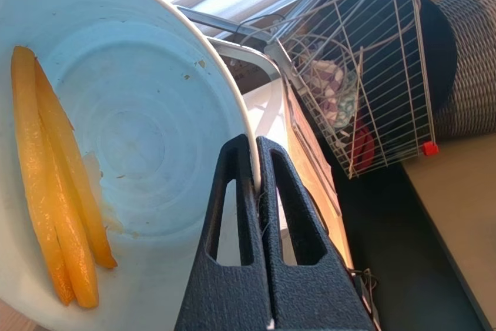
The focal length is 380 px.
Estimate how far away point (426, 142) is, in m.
0.964
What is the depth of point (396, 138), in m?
0.969
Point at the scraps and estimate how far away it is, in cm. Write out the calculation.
Location: (57, 183)
Edges: (12, 54), (94, 307)
Span in the image = sqrt((94 - 12)^2 + (307 - 54)^2) = 266 px
True span ≈ 10.3 cm
Distance = focal length * true span / span in the image = 380 * 10.3 / 266 = 14.7 cm
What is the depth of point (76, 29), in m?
0.143
